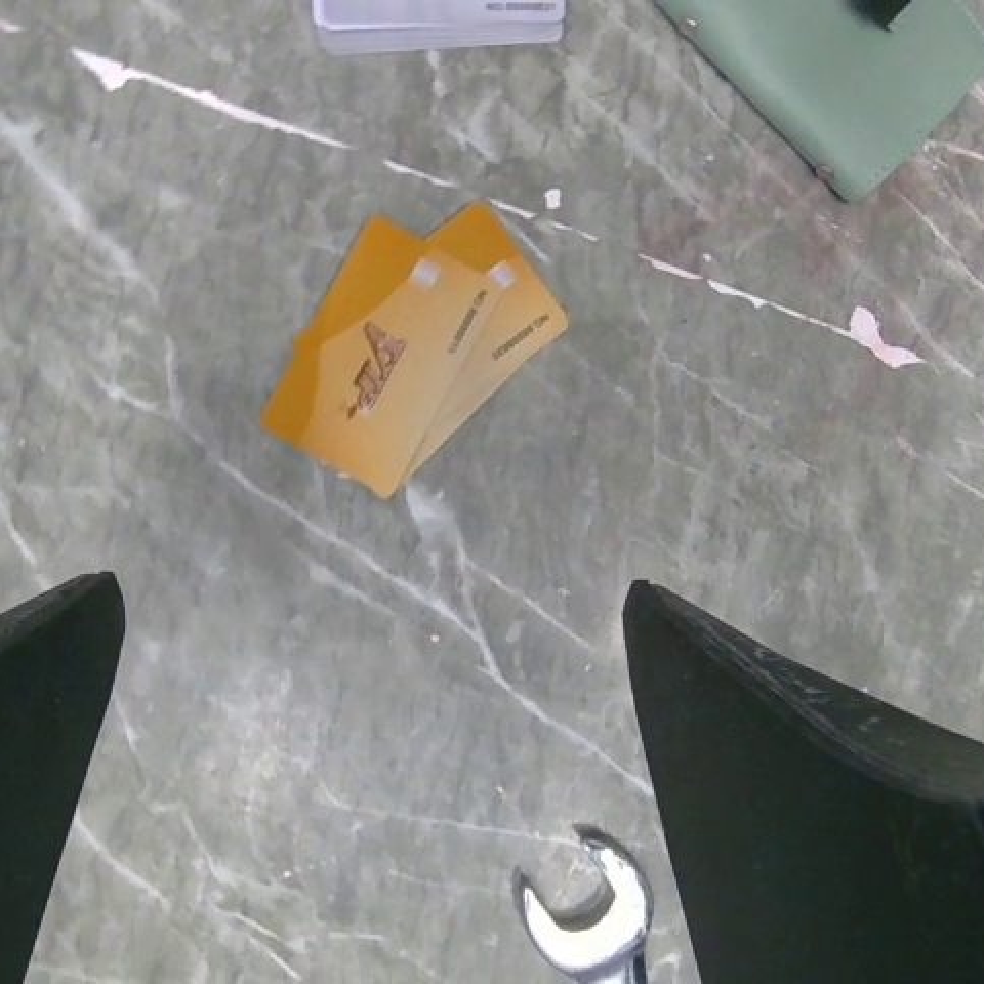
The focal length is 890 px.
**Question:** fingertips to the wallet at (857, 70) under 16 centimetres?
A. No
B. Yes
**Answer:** A

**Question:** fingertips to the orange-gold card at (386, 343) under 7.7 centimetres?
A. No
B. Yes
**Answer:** A

